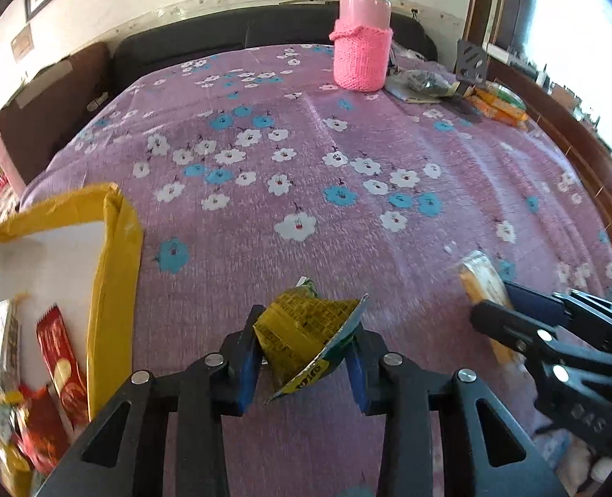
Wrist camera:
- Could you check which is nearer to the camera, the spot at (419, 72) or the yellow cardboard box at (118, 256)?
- The yellow cardboard box at (118, 256)
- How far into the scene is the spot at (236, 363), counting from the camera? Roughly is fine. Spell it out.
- Eight centimetres
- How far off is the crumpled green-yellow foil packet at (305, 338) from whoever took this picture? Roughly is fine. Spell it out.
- Nine centimetres
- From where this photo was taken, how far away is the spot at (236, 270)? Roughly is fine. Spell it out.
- Fifteen centimetres
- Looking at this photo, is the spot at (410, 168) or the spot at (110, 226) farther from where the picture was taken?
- The spot at (410, 168)
